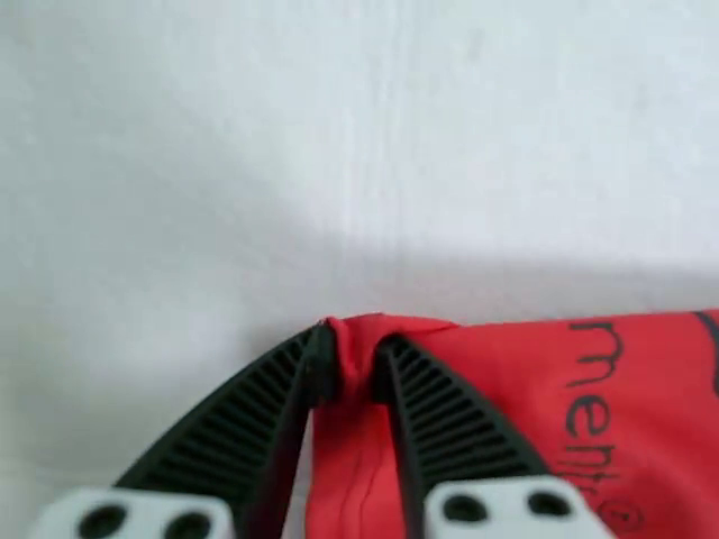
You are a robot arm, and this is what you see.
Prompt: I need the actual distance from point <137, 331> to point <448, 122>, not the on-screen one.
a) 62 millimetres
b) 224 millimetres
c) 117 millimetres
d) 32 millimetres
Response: c) 117 millimetres

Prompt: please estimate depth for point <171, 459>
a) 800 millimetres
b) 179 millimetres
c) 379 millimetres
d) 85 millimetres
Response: d) 85 millimetres

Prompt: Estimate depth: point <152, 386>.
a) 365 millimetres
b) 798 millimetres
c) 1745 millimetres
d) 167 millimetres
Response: d) 167 millimetres

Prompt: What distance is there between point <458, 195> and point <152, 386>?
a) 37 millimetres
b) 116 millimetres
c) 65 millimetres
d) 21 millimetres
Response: b) 116 millimetres

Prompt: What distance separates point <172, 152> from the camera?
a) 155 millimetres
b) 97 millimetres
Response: a) 155 millimetres

